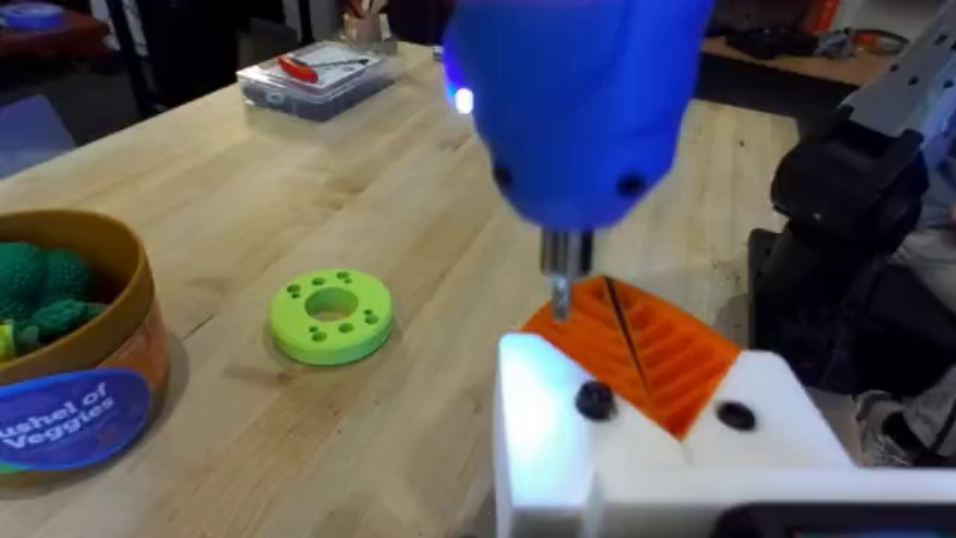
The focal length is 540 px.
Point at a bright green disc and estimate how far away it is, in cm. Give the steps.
Position in the image: (330, 314)
Opposite edges: (271, 316), (392, 316)
Apparent size = 392 − 271 = 121 px
Real size ≈ 8.4 cm
Distance from the camera = focal length × real size ÷ apparent size = 540 × 8.4 ÷ 121 = 37.5 cm
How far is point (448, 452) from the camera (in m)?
0.327
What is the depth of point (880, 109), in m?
0.339
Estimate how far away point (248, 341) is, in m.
0.387
